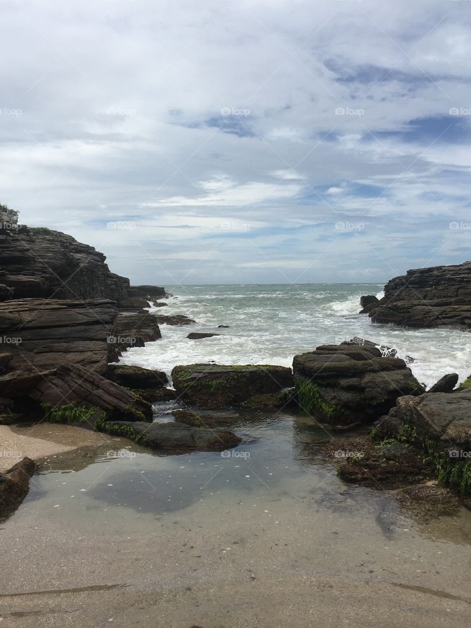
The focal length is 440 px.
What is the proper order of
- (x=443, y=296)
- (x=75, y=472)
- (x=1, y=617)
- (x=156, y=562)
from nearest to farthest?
(x=1, y=617) → (x=156, y=562) → (x=75, y=472) → (x=443, y=296)

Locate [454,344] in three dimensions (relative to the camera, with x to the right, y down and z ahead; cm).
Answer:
(1180, 165, 2431)

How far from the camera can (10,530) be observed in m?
6.20

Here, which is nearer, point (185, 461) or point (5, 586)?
point (5, 586)

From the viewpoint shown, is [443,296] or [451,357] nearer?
[451,357]

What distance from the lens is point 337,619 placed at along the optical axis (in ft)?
15.2

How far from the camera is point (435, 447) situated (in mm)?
8644

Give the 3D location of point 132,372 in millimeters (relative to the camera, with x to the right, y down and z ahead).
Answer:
(-3555, 2015, 15192)

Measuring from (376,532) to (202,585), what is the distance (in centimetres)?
268

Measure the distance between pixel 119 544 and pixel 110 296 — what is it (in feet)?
156

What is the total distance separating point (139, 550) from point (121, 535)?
0.48m

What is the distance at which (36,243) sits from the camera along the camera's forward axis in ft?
90.9

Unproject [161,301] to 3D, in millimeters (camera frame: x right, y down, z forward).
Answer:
(-12007, -1976, 71882)

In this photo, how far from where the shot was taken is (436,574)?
542 cm

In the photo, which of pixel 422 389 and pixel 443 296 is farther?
pixel 443 296

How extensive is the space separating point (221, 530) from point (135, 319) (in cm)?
2353

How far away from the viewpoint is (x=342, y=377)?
13605mm

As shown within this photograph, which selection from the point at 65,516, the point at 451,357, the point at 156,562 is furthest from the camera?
the point at 451,357

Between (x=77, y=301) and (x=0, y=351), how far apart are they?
14.2ft

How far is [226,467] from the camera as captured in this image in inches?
353

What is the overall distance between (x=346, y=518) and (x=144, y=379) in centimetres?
985

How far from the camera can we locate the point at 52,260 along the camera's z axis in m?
27.1

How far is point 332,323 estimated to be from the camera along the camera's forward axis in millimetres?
38369
